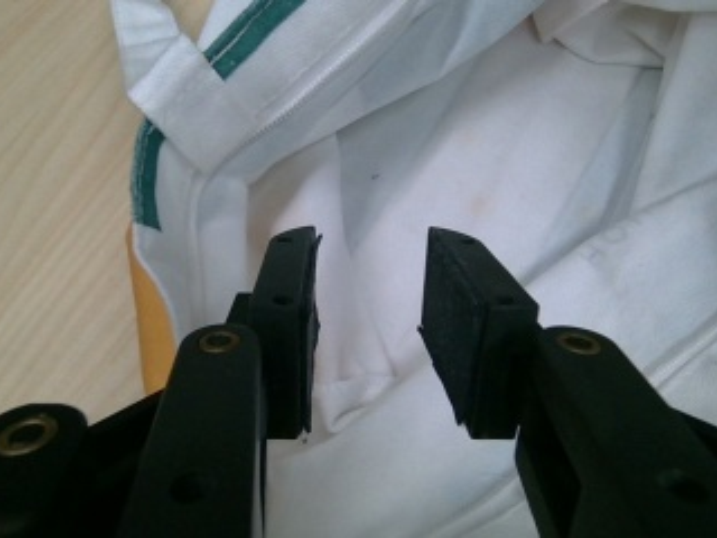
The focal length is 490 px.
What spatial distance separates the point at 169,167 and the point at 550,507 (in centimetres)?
12.9

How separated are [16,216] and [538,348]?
0.233m

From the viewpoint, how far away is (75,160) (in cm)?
22.2

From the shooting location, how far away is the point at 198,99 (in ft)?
0.456

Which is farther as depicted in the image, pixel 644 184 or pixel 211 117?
pixel 644 184

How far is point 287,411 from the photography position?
3.03 inches

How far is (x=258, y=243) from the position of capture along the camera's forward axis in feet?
0.626

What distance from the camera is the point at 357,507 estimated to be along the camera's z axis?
6.08 inches

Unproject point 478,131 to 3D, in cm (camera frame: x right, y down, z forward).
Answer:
(5.6, -6.4, 22.9)

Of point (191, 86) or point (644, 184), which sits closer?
point (191, 86)

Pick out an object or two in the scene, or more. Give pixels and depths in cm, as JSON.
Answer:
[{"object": "white cloth", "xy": [538, 135], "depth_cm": 23.0}]

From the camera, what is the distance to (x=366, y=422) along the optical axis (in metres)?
0.164

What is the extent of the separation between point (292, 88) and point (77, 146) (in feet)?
0.427

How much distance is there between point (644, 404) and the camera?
0.063 metres

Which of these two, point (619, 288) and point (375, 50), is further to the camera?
point (619, 288)

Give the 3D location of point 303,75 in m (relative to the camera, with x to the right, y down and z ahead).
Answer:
(-0.018, -0.063, 0.156)

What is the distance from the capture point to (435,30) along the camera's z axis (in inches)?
7.36
